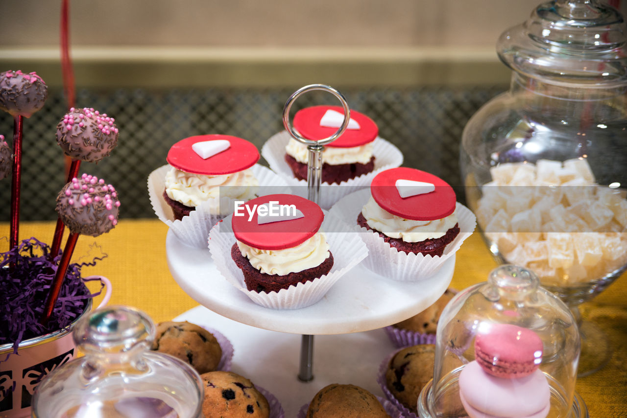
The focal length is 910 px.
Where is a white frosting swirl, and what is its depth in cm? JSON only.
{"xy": [405, 225], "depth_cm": 70.3}
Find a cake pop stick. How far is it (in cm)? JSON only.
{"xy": [82, 219], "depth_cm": 58.9}
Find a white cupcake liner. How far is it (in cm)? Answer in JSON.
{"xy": [301, 291], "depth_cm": 65.0}
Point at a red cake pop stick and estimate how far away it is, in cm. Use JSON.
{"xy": [83, 147], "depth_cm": 62.8}
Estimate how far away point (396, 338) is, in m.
0.824
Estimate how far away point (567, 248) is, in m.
0.802
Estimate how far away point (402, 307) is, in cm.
66.8
